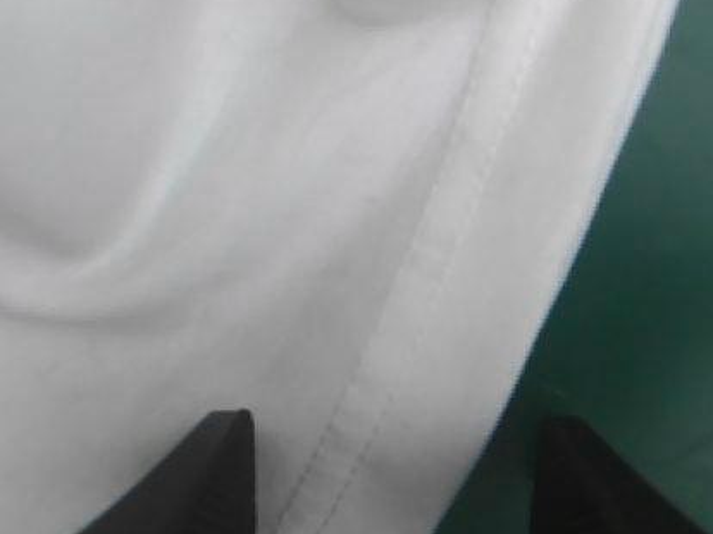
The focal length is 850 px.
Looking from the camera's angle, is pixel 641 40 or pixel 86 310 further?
pixel 86 310

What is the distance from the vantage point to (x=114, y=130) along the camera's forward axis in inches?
4.75

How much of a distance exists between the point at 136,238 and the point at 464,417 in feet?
0.179

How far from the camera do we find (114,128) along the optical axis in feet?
0.396

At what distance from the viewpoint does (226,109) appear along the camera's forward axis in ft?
0.385

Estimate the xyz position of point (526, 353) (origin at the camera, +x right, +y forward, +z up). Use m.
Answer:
(0.024, 0.120, -0.012)

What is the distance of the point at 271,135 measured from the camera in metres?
0.117

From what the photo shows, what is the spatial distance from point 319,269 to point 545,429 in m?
0.038

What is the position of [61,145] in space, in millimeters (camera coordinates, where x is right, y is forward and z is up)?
(-42, 123, 17)

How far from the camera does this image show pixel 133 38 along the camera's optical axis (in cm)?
11.7

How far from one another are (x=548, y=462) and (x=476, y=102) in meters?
0.048

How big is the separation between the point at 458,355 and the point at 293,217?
0.031 m

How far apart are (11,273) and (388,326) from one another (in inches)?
2.24

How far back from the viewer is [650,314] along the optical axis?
116 mm

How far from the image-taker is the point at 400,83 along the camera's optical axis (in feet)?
0.369

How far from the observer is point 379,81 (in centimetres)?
11.3

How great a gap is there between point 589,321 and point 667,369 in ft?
0.042

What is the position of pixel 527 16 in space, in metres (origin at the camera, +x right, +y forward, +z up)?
(0.022, 0.108, 0.032)

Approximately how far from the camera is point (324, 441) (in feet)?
0.427
